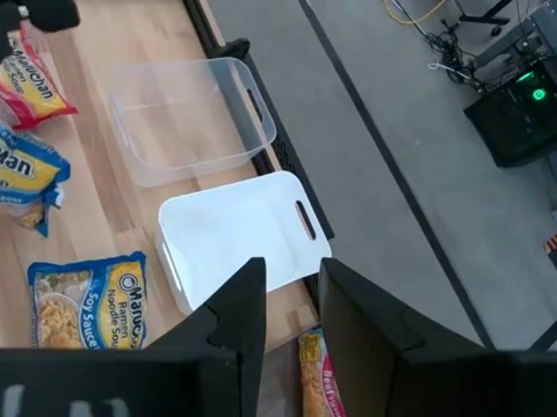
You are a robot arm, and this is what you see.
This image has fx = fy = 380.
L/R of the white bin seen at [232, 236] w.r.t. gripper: Left.
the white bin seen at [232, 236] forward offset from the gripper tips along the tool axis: 37.3 cm.
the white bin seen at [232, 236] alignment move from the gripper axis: 4.6 cm left, then 15.8 cm down.
